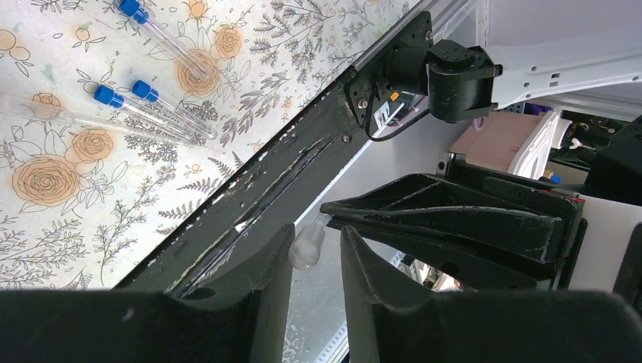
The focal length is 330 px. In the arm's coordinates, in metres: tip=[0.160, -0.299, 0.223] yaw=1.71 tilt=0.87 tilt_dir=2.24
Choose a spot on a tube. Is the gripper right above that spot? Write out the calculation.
Tube: pixel (188, 60)
Where the gripper would land: (144, 127)
Error right in the image ≈ 0.046 m
Error up in the image ≈ 0.052 m
Image right, in the arm's axes = (cos(yaw), sin(yaw)) = (cos(1.71), sin(1.71)) = (-0.139, 0.990)
Image up, in the arm's axes = (-sin(yaw), cos(yaw)) = (-0.990, -0.139)
Move = error right * image right + error up * image up = 0.046 * (-0.139, 0.990) + 0.052 * (-0.990, -0.139) = (-0.058, 0.038) m
Goal = tip + move = (0.160, -0.299) + (-0.058, 0.038) = (0.102, -0.261) m
Distance to move = sqrt((-0.058)^2 + 0.038^2) = 0.069 m
Lined up (within 0.02 m)? 0.069 >= 0.02, so no
